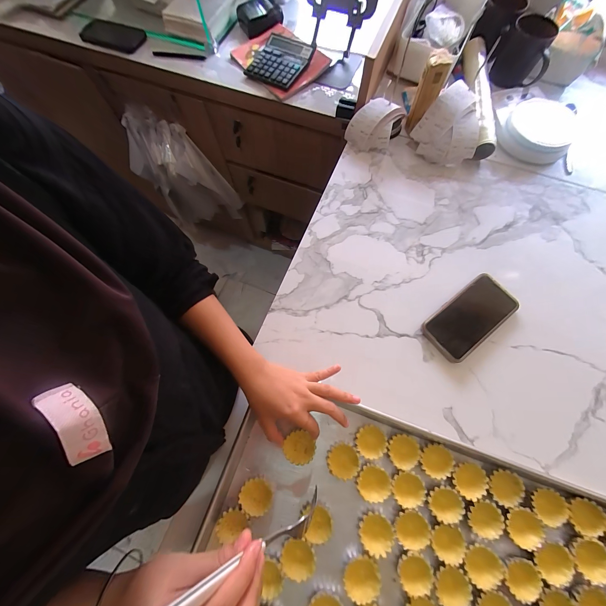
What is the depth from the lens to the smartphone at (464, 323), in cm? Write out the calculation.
Edge pixels: (436, 348), (502, 288)
True span parallel to the image plane: about 15.1 cm
Span in the image = sqrt((502 - 436)^2 + (348 - 288)^2) = 89 px
Focal length: about 260 px
Distance = focal length * true span / span in the image = 260 * 15.1 / 89 = 44.1 cm
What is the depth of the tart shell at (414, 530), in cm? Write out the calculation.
Edge pixels: (412, 510), (412, 550)
True span parallel to the image plane: about 5.5 cm
Span in the image = 550 - 510 = 40 px
Distance = focal length * true span / span in the image = 260 * 5.5 / 40 = 35.8 cm
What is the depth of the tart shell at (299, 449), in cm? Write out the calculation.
Edge pixels: (299, 429), (299, 465)
True span parallel to the image plane: about 5.3 cm
Span in the image = 465 - 429 = 36 px
Distance = focal length * true span / span in the image = 260 * 5.3 / 36 = 38.3 cm
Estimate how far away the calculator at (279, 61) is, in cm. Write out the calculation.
Edge pixels: (256, 50), (303, 71)
True span parallel to the image plane: about 12.7 cm
Span in the image = sqrt((303 - 256)^2 + (71 - 50)^2) = 51 px
Distance = focal length * true span / span in the image = 260 * 12.7 / 51 = 64.7 cm
